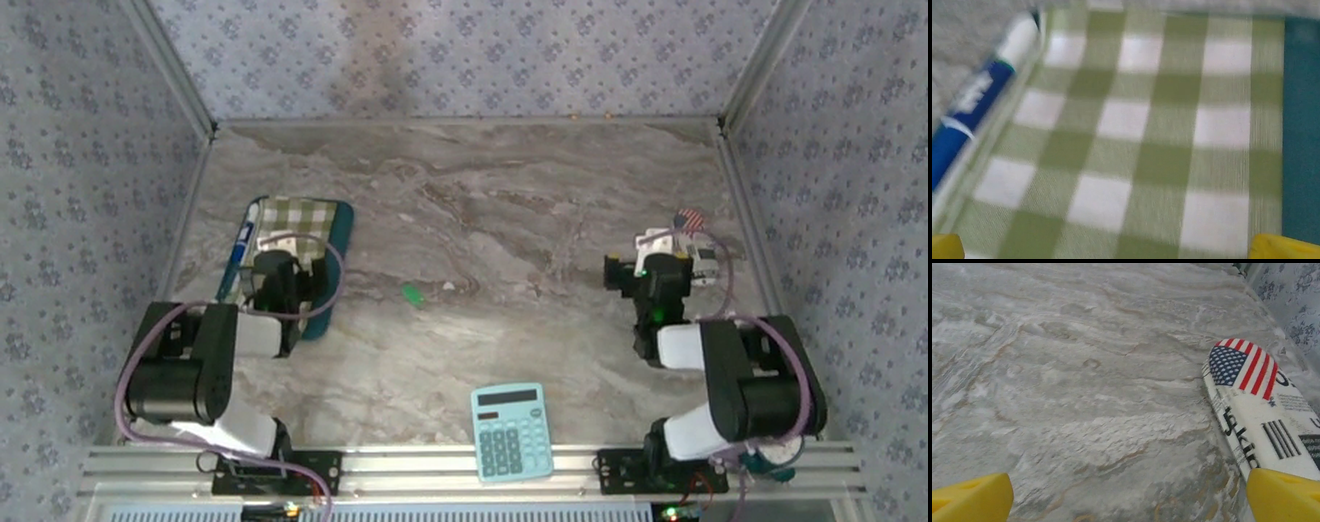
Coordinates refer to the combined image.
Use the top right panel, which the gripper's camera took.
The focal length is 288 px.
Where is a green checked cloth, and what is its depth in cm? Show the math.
Location: (1156, 156)
Edge pixels: (974, 160), (1280, 164)
Span in the image = √((1280 - 974)² + (164 - 160)²) = 306 px
Physical span ≈ 15.0 cm
Distance from the camera = focal length · physical span / span in the image = 288 · 15.0 / 306 = 14.1 cm
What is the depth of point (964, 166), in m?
0.151
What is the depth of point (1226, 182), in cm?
12.6
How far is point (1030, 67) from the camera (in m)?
0.187
